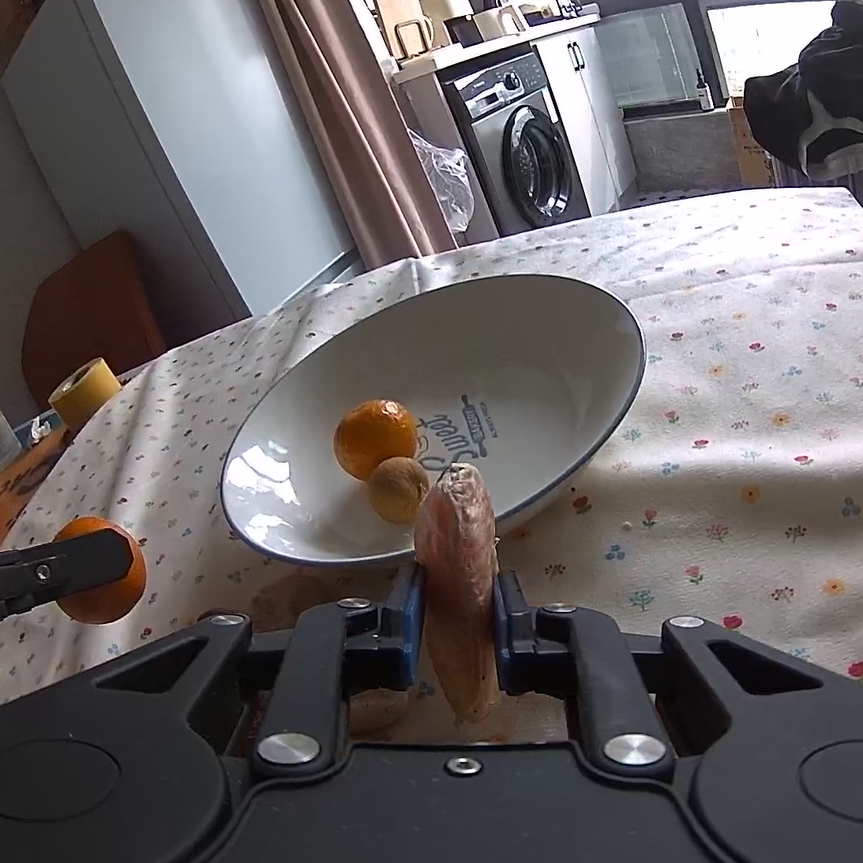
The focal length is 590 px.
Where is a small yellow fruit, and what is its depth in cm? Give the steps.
Pixel: (399, 482)
Opposite edges: (383, 518), (410, 459)
Span in pixels = √((410 − 383)² + (518 − 459)²) = 65 px
True span ≈ 2.7 cm
Depth = focal length × true span ÷ span in pixels = 590 × 2.7 ÷ 65 = 24.5 cm
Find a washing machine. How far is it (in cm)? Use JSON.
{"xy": [505, 107], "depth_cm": 162.3}
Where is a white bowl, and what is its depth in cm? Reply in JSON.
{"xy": [518, 375], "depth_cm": 30.1}
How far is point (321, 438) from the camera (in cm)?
31.2
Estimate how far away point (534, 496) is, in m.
0.18
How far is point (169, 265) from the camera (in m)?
1.04
